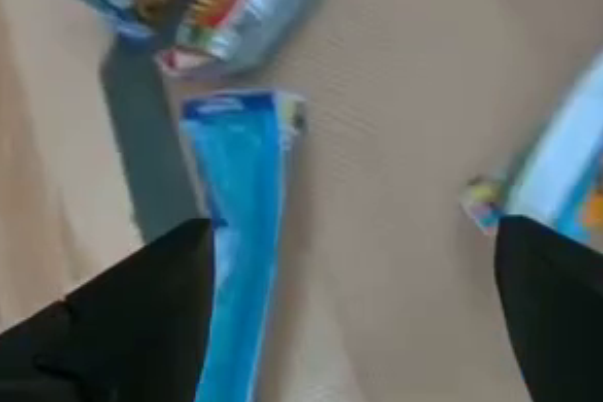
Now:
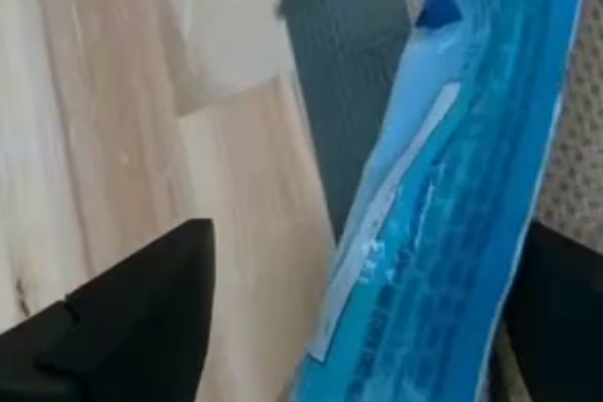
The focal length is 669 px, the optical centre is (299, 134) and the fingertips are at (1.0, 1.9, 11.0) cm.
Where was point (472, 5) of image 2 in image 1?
[232, 221]
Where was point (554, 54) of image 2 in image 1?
[268, 244]
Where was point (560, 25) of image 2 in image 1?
[270, 230]
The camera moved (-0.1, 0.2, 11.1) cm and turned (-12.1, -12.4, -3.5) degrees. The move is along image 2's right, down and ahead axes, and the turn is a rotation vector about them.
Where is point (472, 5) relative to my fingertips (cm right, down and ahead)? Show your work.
In image 1: (232, 221)
Lens distortion: small
With the camera's turn undone = (232, 221) rotated by (12.1, 12.4, 3.5) degrees = (377, 79)
Shift in x = 377 - 472 = -95 px
Pixels from centre = 377 - 299 = 78 px
Depth = (focal length * move right - pixels from centre * move ahead) / shift = (669 * (-0.1) - 78 * 11.1) / (-95) = (-66.9 - 865.8) / (-95) = -932.7 / (-95) = 9.8 cm
Right of the camera = (x - centre x) * depth / focal length = (472 - 299) * 9.8 / 669 = 2.5 cm
Down from the camera = (y - centre y) * depth / focal length = (5 - 134) * 9.8 / 669 = -1.9 cm
Offset = (right, down, depth) - fingertips = (2.5, -1.9, 9.8) - (1.0, 1.9, 11.0) = (1.5, -3.8, -1.2) cm
Would closing now pinch that exact spot? no
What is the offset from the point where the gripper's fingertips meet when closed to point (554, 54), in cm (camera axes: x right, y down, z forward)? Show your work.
In image 1: (268, 244)
Lens distortion: small
With the camera's turn undone = (268, 244) rotated by (12.1, 12.4, 3.5) degrees = (411, 104)
Shift in x = 411 - 554 = -143 px
Pixels from centre = 411 - 299 = 112 px
Depth = (focal length * move right - pixels from centre * move ahead) / shift = (669 * (-0.1) - 112 * 11.1) / (-143) = (-66.9 - 1243.2) / (-143) = -1310.1 / (-143) = 9.2 cm
Right of the camera = (x - centre x) * depth / focal length = (554 - 299) * 9.2 / 669 = 3.5 cm
Down from the camera = (y - centre y) * depth / focal length = (54 - 134) * 9.2 / 669 = -1.1 cm
Offset = (right, down, depth) - fingertips = (3.5, -1.1, 9.2) - (1.0, 1.9, 11.0) = (2.5, -3.0, -1.8) cm
Would closing now pinch that exact spot? no
